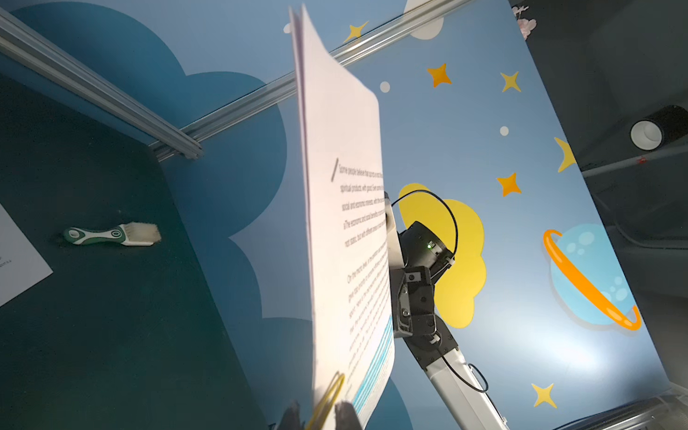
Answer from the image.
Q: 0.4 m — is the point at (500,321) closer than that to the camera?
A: No
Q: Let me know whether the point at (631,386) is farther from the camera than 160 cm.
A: No
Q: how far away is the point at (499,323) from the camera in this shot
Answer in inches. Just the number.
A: 30.9
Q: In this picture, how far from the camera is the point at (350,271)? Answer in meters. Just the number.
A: 0.121
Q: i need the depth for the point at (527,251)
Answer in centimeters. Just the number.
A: 79.9
